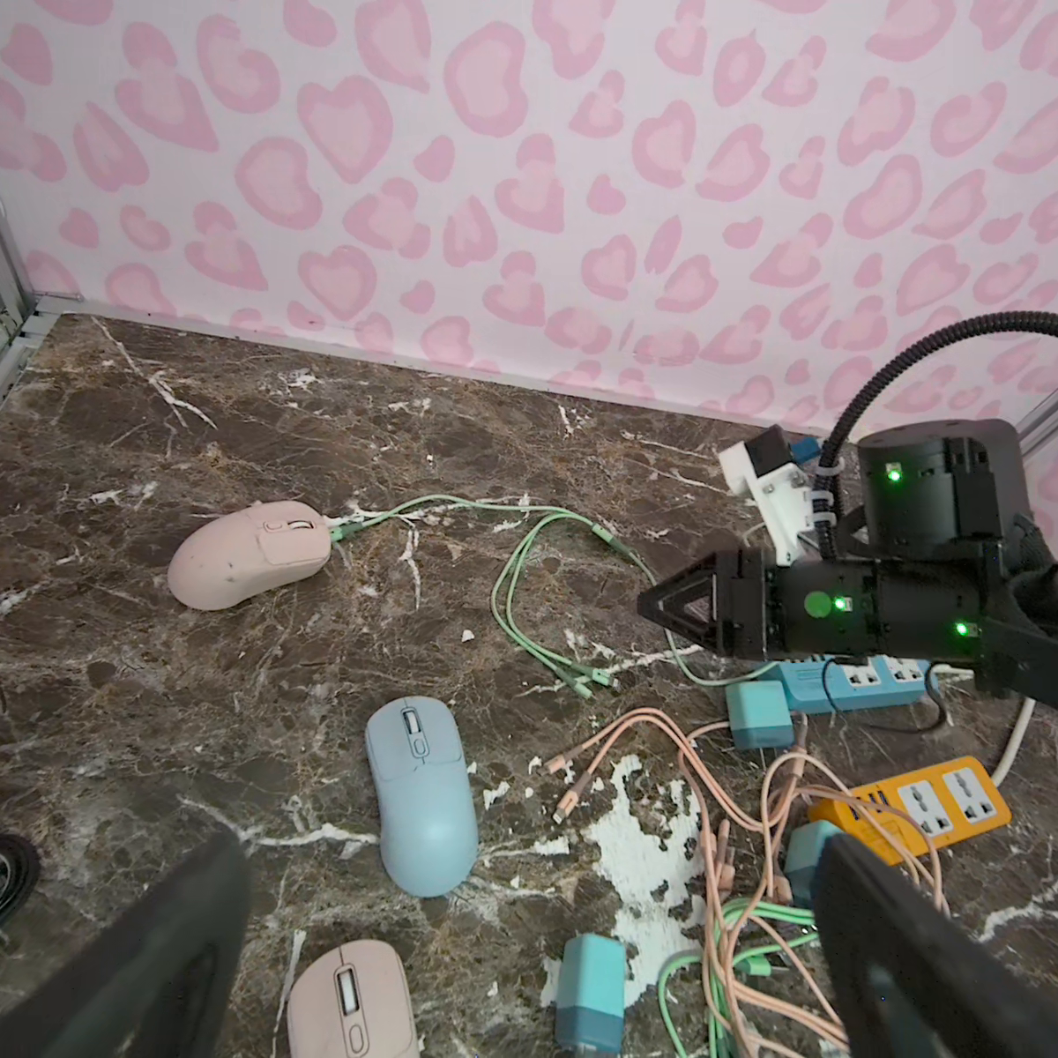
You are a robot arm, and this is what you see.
(1) Wider than 30 millimeters? I mean the light blue mouse @ (429, 828).
(A) Yes
(B) No
Solution: A
(2) What distance separates the teal charger @ (593, 957) from the camera?
(A) 322 millimeters
(B) 168 millimeters
(C) 1188 millimeters
(D) 619 millimeters
Solution: A
(3) Which is the more distant of the light blue mouse @ (429, 828) and the blue power strip @ (876, 685)?
(A) the blue power strip
(B) the light blue mouse
Solution: A
(4) If you measured straight from the light blue mouse @ (429, 828) to the blue power strip @ (876, 685) with a ruler, what would you get?
(A) 384 millimeters
(B) 89 millimeters
(C) 185 millimeters
Solution: A
